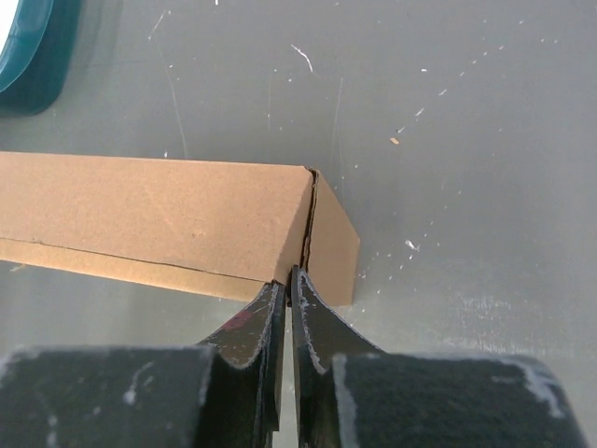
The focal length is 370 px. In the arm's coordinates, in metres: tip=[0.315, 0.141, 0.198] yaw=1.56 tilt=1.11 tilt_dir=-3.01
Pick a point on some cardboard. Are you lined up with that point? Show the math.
Cardboard: pixel (220, 229)
Where the gripper would land if it went straight down: (342, 291)
Gap right in the picture: about -0.028 m
Gap up in the picture: about 0.019 m
Picture right, in the arm's axes = (cos(yaw), sin(yaw)) = (cos(1.56), sin(1.56)) = (0.011, 1.000)
Picture up, in the arm's axes = (-sin(yaw), cos(yaw)) = (-1.000, 0.011)
Move = gap right * picture right + gap up * picture up = -0.028 * (0.011, 1.000) + 0.019 * (-1.000, 0.011) = (-0.019, -0.028) m
Target = tip + move = (0.315, 0.141) + (-0.019, -0.028) = (0.296, 0.113) m
Distance to move = sqrt((-0.019)^2 + (-0.028)^2) = 0.034 m
Lined up (within 0.02 m)? 0.034 >= 0.02, so no
